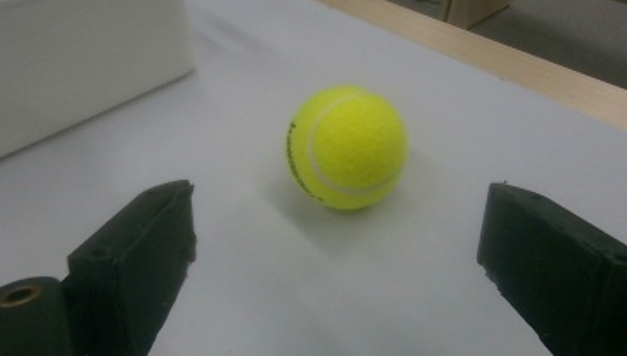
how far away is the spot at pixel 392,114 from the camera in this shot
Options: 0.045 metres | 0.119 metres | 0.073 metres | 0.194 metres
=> 0.194 metres
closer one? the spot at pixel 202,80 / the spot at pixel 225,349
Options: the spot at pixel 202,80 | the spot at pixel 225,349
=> the spot at pixel 225,349
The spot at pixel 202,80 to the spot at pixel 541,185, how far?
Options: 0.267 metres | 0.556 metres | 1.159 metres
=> 0.267 metres
